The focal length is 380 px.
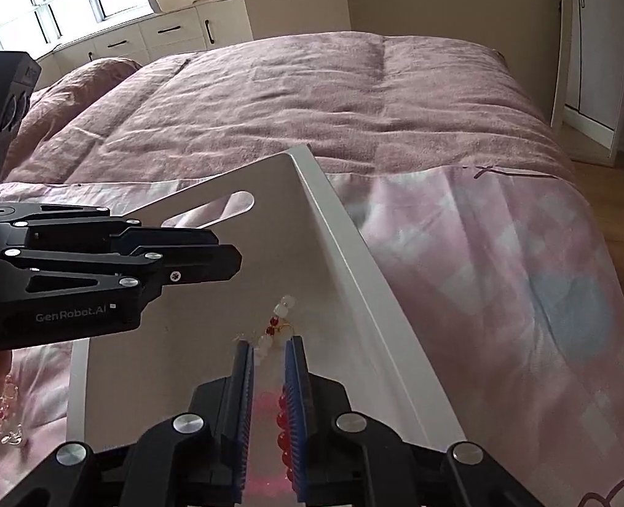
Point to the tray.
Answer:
[350,275]

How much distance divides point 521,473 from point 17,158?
88.4 centimetres

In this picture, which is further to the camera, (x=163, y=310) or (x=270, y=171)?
(x=163, y=310)

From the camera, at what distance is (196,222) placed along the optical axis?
382 millimetres

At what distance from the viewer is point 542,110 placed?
1303mm

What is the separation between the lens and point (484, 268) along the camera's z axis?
268 mm

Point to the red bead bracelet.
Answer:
[284, 429]

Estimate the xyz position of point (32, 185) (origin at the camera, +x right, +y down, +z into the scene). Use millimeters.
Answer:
(-459, -115, 494)

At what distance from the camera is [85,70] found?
807 millimetres

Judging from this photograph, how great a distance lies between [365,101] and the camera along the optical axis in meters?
0.518

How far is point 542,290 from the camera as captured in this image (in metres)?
0.242

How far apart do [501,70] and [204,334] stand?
2.070 feet

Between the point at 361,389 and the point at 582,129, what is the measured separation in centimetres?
186.7

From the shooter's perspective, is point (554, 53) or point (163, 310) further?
point (554, 53)

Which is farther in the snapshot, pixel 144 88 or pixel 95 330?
pixel 144 88

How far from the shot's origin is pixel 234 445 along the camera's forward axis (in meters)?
0.073

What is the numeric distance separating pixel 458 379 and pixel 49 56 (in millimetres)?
2581

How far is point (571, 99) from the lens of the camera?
133.5cm

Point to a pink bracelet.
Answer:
(3, 420)

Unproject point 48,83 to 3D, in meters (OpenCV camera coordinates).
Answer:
(-1.565, -1.047, 1.707)
